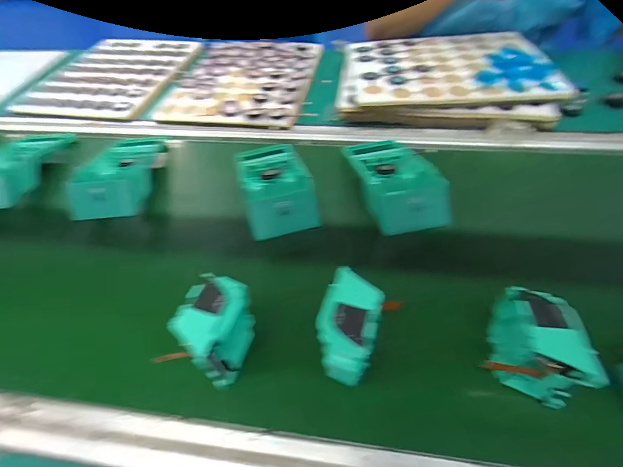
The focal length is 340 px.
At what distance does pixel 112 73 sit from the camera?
0.715 m

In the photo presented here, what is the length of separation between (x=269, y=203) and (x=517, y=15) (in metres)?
0.691

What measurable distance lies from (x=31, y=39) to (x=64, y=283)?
110.9cm

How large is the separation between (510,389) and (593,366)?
85mm

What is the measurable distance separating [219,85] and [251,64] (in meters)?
0.093

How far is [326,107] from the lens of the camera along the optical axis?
589 millimetres

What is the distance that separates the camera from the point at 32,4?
1099mm

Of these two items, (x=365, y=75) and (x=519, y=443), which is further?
(x=365, y=75)

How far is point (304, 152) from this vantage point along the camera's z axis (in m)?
0.519

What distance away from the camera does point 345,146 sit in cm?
51.2

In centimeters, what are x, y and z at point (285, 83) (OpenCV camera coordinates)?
(-4.8, -27.8, 63.5)

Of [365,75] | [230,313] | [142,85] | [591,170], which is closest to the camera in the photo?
[230,313]

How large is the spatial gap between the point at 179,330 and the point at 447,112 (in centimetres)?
47.3

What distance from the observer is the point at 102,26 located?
119.2 cm

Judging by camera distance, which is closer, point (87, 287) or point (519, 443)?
point (519, 443)

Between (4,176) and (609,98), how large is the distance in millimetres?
912

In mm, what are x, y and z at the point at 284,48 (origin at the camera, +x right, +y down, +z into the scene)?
(-57, -398, 740)

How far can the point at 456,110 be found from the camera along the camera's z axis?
51.5cm

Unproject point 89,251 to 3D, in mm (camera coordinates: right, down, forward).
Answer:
(-332, 27, 514)

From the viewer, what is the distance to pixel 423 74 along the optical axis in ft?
1.883

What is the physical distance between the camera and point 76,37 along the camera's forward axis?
1.181 m

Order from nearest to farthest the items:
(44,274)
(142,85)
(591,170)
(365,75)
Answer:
(44,274) → (365,75) → (142,85) → (591,170)

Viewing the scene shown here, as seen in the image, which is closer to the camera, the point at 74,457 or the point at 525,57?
the point at 74,457
